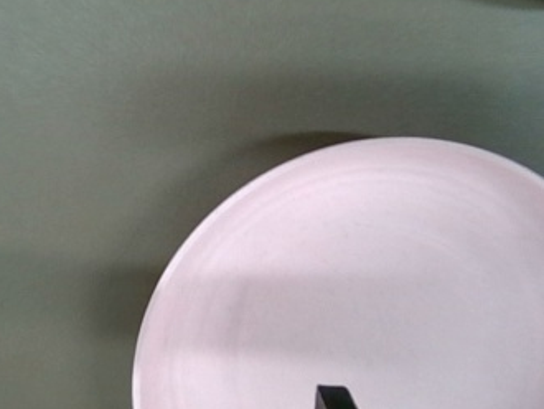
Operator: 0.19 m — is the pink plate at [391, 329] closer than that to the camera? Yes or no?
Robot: no
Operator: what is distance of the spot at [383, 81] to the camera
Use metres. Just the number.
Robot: 0.265
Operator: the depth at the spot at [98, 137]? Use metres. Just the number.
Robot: 0.254
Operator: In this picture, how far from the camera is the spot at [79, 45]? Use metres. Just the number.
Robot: 0.245
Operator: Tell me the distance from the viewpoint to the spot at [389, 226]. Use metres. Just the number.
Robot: 0.274
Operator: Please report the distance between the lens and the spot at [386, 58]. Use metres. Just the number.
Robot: 0.263
